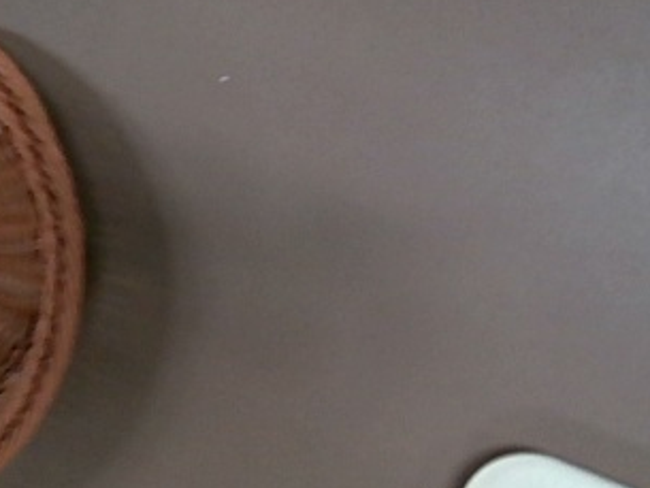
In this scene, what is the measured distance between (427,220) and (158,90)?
0.157 m

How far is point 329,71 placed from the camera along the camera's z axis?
1.388ft

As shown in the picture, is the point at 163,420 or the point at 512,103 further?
the point at 163,420

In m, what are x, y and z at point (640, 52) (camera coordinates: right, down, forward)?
(0.148, -0.091, 0.404)

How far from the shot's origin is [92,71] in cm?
43.9

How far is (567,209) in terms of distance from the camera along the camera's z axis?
41.5 centimetres

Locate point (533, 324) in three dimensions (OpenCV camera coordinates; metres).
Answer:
(0.103, 0.040, 0.422)

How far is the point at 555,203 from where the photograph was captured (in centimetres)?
41.5

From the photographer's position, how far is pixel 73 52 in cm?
43.9

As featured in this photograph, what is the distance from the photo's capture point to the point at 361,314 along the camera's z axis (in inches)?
17.03

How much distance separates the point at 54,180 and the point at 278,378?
15.6 cm

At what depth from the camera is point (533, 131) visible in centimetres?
41.3

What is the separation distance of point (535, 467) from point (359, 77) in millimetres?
215

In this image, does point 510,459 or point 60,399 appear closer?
point 510,459

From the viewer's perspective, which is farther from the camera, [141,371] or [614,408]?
[141,371]

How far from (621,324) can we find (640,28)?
0.142m

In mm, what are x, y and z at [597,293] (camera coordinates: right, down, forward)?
(132, 24, 417)

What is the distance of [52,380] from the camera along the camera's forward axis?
1.297 feet

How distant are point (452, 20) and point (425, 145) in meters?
0.063

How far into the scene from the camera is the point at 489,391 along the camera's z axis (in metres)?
0.428

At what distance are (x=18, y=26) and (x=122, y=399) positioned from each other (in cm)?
21.5
